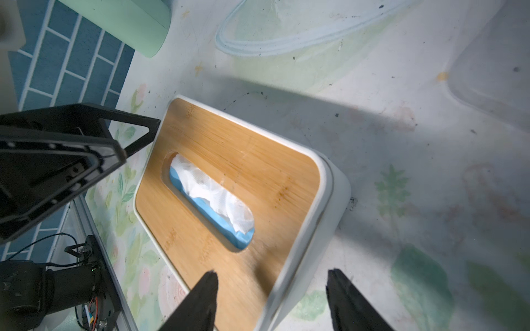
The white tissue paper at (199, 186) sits 8 centimetres from the gripper's fingertips.
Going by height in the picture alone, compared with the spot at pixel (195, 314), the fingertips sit higher.
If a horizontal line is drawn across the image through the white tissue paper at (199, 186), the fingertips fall below it.
